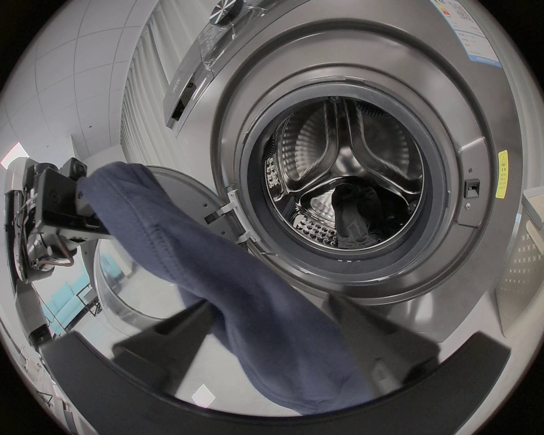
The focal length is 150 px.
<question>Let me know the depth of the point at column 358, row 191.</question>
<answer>It's 0.379 m away.</answer>
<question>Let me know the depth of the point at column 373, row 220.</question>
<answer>It's 0.364 m away.</answer>
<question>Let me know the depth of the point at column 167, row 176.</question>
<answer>It's 0.254 m away.</answer>
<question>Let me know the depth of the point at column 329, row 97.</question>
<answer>It's 0.128 m away.</answer>
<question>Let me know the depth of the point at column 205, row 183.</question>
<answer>It's 0.353 m away.</answer>
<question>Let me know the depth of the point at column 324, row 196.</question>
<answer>It's 0.510 m away.</answer>
